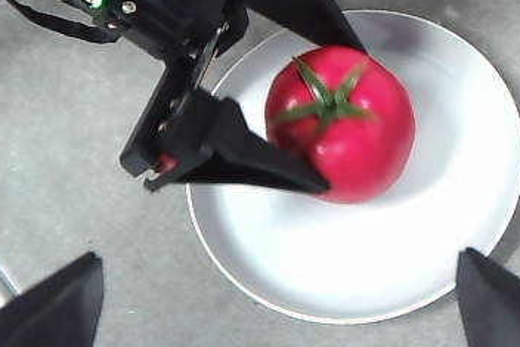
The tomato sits 31 cm from the camera.
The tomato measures 8 cm across.
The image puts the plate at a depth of 35 cm.
